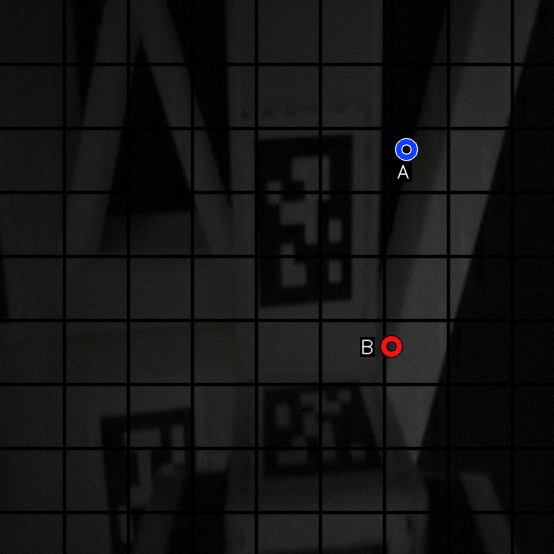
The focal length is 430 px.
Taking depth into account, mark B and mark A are 4.7 cm apart.
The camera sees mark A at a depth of 17.8 cm.
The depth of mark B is 16.9 cm.
